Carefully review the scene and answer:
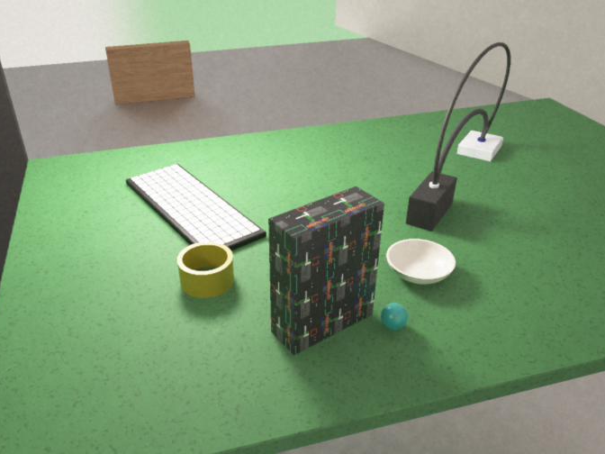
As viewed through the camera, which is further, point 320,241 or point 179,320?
point 179,320

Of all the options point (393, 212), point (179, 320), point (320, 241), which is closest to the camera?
point (320, 241)

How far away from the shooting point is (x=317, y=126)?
4.944 ft

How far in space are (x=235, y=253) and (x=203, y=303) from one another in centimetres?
14.3

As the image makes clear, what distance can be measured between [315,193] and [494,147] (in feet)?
1.52

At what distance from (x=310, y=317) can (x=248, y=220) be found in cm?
34.7

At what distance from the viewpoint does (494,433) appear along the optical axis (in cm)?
168.8

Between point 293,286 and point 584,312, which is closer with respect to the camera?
point 293,286

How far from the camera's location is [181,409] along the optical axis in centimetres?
72.0

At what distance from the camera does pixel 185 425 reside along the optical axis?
0.70 m

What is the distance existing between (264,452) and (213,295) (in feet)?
0.95

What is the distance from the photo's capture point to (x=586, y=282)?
957 mm

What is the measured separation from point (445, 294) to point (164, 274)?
0.47 m

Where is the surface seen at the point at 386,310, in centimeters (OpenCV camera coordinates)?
(12.5, 12.4, 83.7)

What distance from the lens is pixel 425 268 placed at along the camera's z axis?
38.39 inches

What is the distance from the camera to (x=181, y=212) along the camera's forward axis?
1.10 meters

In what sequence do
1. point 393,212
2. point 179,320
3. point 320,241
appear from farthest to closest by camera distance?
1. point 393,212
2. point 179,320
3. point 320,241

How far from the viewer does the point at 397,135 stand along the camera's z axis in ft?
4.79

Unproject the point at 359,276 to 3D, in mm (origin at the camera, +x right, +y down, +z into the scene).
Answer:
(82, 72, 813)

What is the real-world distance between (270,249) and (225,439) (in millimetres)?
246

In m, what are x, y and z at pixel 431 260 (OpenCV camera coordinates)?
(0.226, 0.059, 0.989)

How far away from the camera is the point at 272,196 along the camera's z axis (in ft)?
3.89

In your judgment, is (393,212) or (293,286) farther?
(393,212)
